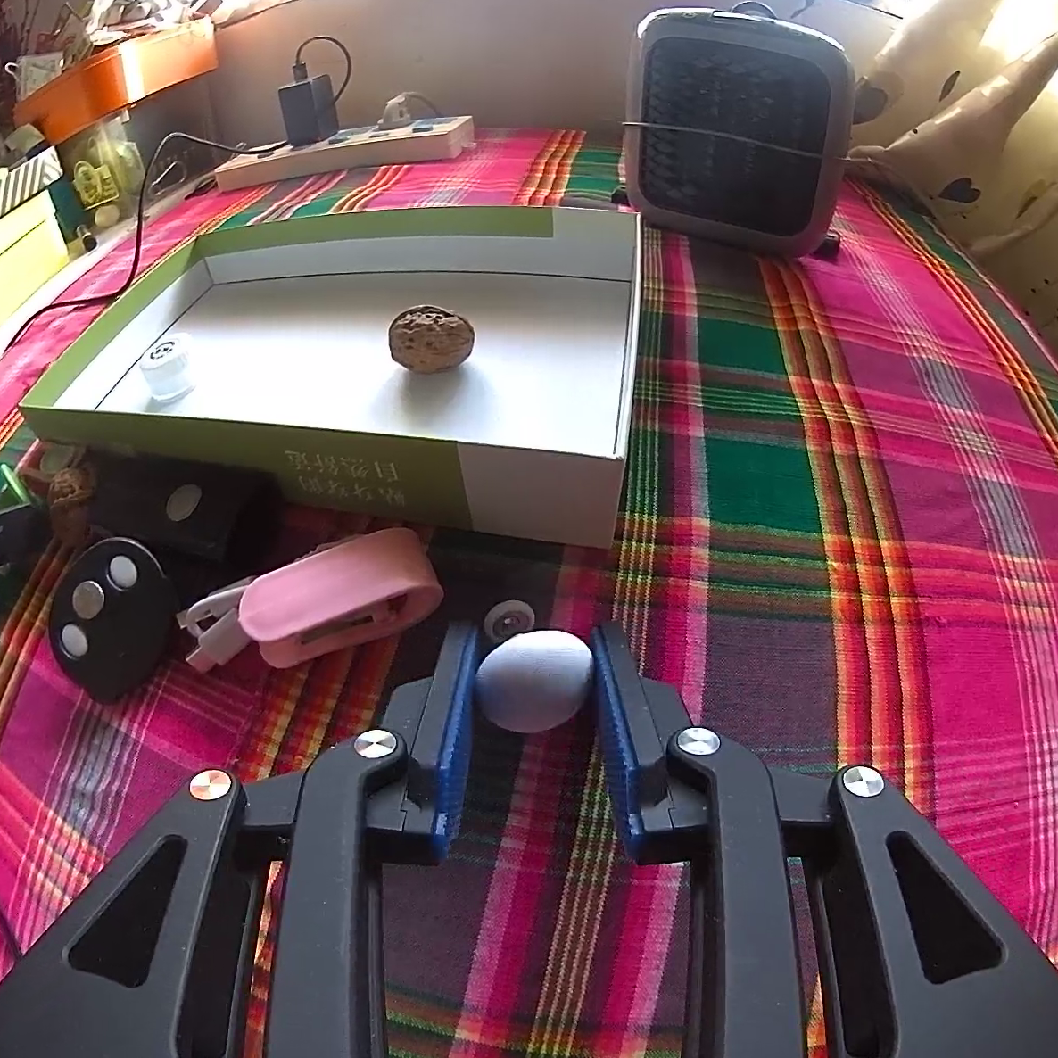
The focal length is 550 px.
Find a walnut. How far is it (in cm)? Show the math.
Location: (431, 337)
Edge pixels: (388, 340), (475, 340)
Size in the image = 475 − 388 = 87 px
Physical size ≈ 3.0 cm
Depth = focal length × physical size / size in the image = 550 × 3.0 / 87 = 19.0 cm
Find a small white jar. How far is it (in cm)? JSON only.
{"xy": [169, 366], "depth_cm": 18.4}
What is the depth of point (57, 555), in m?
0.149
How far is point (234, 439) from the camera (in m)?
0.135
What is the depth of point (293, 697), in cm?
12.1
